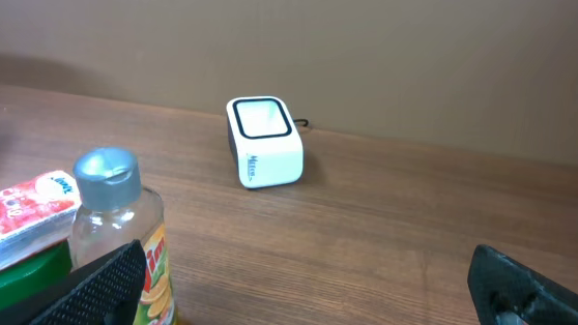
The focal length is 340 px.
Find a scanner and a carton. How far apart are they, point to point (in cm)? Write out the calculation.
Scanner: pixel (264, 141), depth ≈ 44.6 cm
Carton: pixel (21, 223), depth ≈ 20.9 cm
Offset across the image ≈ 13.3 cm
Depth offset = 44.6 - 20.9 = 23.7 cm
Distance = √(offset across the image² + depth offset²) = √(13.3² + 23.7²) = 27.2 cm
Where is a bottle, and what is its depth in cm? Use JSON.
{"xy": [115, 237], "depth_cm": 18.7}
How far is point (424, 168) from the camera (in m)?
0.536
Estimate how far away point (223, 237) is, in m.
0.364
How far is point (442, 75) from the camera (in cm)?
56.4
